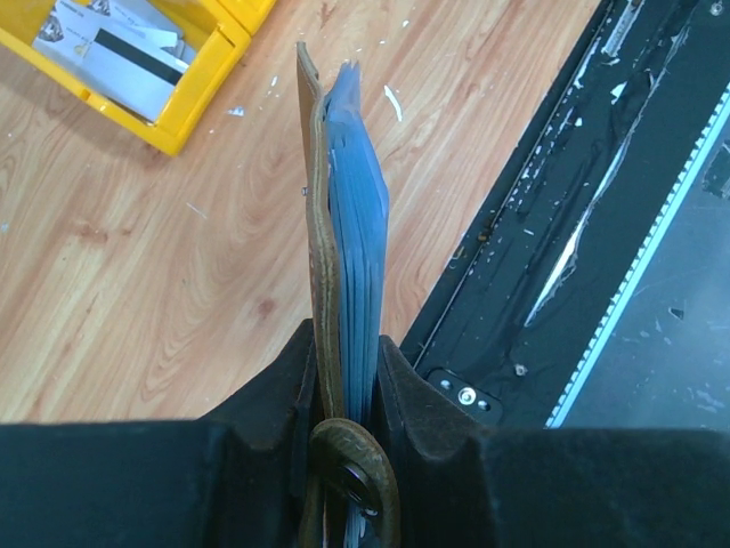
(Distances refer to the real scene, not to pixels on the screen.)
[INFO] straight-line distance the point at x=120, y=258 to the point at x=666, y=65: 500 mm.
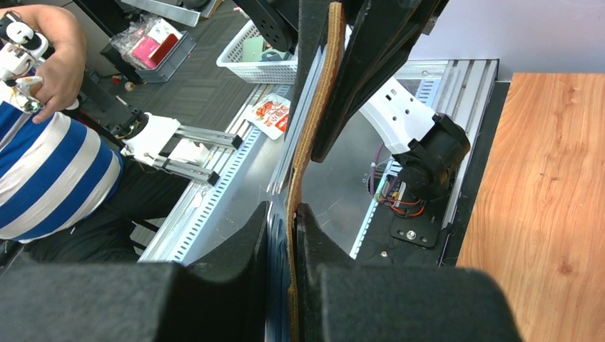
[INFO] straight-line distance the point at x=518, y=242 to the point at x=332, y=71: 437 mm.
